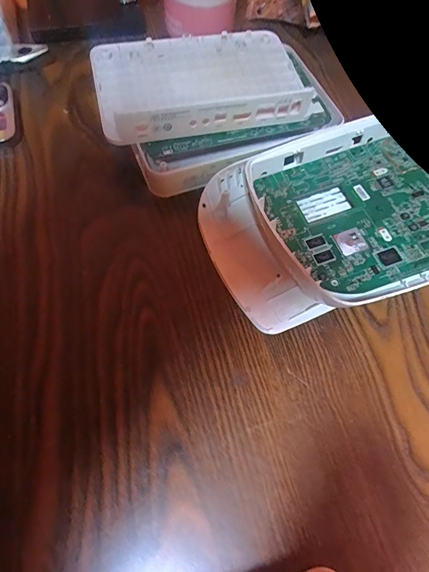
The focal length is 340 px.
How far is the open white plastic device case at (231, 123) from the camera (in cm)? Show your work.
Endpoints: (99, 119), (343, 119)
Actual size ≈ 19.8 cm
Size in pixels = 343 - 99 = 244 px
Depth = focal length * actual size / size in pixels = 340 * 19.8 / 244 = 27.6 cm
